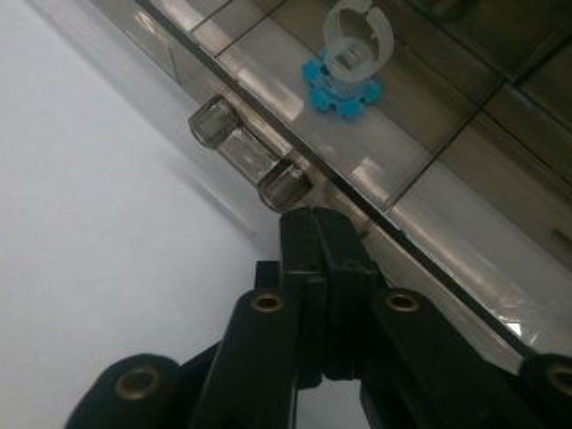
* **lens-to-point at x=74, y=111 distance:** 5 in
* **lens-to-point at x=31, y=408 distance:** 4 in
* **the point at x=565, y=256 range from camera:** 5 in
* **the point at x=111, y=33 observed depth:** 5 in
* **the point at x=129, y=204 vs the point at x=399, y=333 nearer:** the point at x=399, y=333
